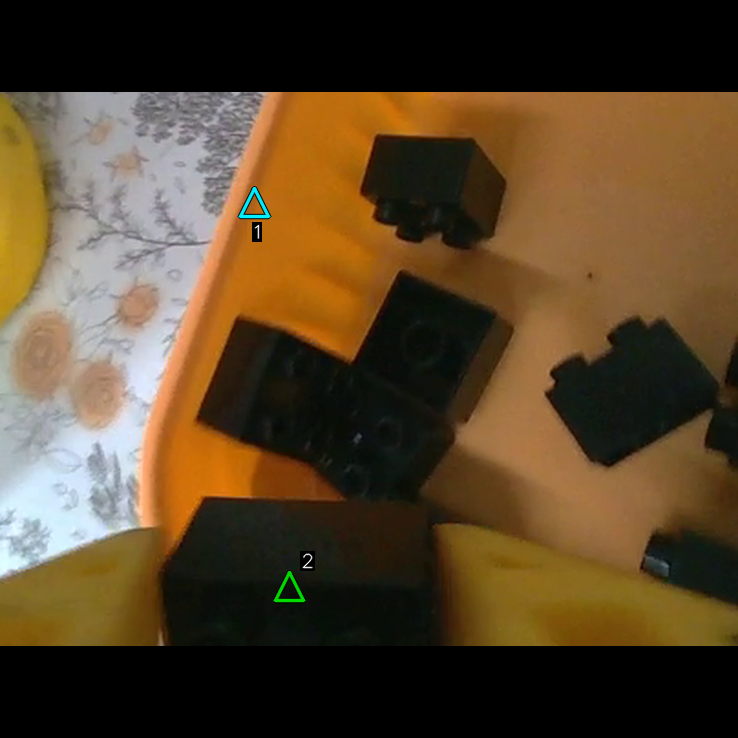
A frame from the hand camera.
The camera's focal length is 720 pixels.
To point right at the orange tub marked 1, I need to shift 1.1 cm left and 1.2 cm up.
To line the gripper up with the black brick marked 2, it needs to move 0.2 cm left.
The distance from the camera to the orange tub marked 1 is 19.3 cm.
